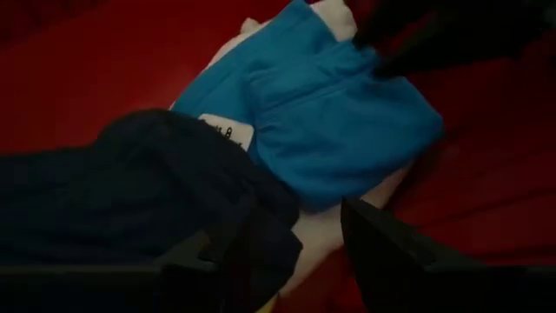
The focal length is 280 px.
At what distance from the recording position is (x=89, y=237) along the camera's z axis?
195mm

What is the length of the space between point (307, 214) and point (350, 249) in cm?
14.3

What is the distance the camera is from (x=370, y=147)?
0.741 feet

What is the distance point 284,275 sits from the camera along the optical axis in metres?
0.19

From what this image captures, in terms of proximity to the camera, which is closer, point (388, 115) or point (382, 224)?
point (382, 224)

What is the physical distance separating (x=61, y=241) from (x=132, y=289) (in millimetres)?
214

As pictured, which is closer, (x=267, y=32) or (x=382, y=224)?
(x=382, y=224)

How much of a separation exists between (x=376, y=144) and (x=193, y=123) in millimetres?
150

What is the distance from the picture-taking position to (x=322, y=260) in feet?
0.80

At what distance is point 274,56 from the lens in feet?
0.84

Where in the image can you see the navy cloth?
(131, 191)

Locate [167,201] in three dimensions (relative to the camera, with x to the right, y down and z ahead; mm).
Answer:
(-84, 31, 207)

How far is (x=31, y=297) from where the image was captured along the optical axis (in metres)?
0.04

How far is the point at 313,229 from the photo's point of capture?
236 mm

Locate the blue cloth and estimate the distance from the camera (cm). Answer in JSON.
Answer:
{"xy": [339, 130], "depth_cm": 22.5}

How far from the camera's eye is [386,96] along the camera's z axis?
0.24 metres

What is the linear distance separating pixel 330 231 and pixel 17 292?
0.725 ft

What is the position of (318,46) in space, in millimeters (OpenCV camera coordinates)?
(36, -106, 264)

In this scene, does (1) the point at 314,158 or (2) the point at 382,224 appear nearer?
(2) the point at 382,224
